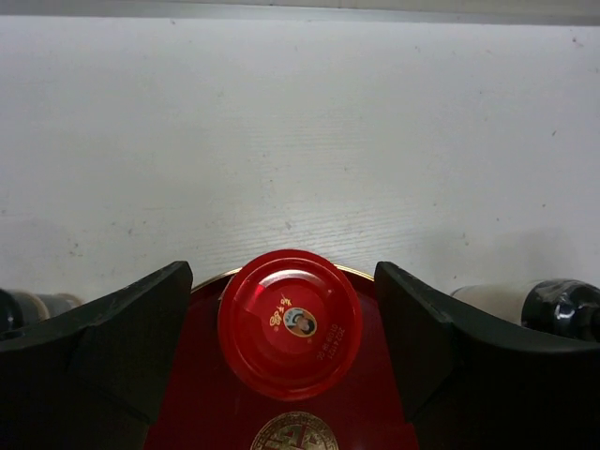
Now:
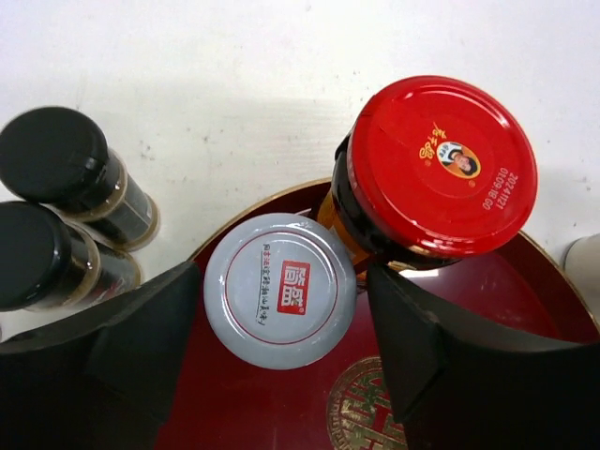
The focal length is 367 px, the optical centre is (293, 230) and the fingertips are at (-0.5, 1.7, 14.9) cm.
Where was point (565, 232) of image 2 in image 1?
[447, 284]
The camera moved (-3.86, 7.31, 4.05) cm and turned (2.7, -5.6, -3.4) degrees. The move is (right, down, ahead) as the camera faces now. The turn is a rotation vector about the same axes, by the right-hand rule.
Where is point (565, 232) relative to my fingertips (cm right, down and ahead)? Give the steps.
Same point in image 1: (447, 284)
Lens distortion: small
Without the rotation = (447, 284) rotated by (-2.7, 5.6, 3.4) degrees = (488, 316)
Shift in y = 316 - 232 = 84 px
Pixels from centre = 316 - 230 = 86 px
Depth = (focal length * move down - pixels from centre * move ahead) / shift = (367 * 7.31 - 86 * 4.05) / 84 = (2682.77 - 348.3) / 84 = 2334.47 / 84 = 27.8 cm
Right of the camera: about 21.0 cm
Down from the camera: about 0.2 cm
From the fingertips = (right, down, depth) - fingertips = (21.0, 0.2, 27.8) - (-0.5, 1.7, 14.9) = (21.5, -1.5, 12.9) cm
Would the fingertips close on that exact spot? no
